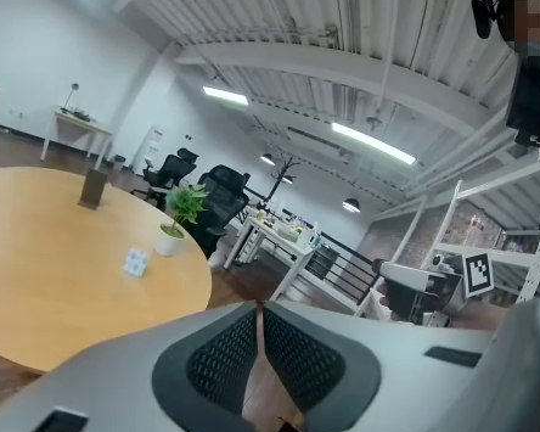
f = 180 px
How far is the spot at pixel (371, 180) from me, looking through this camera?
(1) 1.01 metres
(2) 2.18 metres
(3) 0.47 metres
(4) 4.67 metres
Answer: 4
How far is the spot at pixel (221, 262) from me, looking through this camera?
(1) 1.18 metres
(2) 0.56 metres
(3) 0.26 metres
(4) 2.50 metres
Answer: 4
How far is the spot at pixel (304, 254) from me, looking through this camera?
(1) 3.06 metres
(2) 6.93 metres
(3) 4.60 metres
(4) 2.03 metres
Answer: 4
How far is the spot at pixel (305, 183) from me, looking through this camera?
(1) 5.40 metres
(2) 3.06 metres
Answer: 1
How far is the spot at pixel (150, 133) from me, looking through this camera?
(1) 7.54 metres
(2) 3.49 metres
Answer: 2
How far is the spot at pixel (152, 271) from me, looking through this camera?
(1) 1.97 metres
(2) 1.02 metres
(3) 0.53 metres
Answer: 3
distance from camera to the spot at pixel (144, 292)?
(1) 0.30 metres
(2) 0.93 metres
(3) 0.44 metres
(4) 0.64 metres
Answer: 3
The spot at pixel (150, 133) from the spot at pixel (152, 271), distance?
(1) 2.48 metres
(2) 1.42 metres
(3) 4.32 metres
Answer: 3
